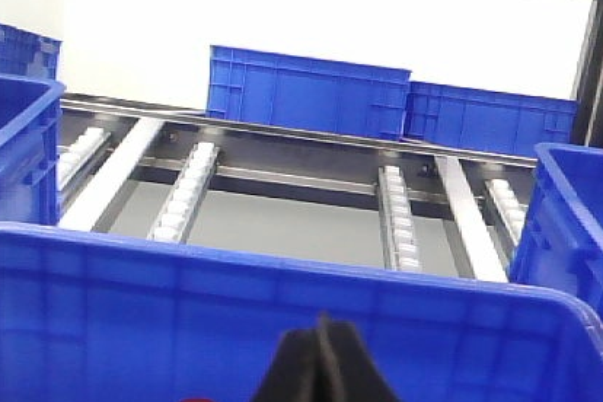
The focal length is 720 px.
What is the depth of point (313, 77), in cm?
152.1
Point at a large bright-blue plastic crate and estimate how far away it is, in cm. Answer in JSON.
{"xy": [12, 382], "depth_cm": 53.6}
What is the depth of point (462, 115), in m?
1.880
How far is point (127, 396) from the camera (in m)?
0.540
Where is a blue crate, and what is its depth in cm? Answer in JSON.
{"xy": [258, 88], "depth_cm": 152.5}
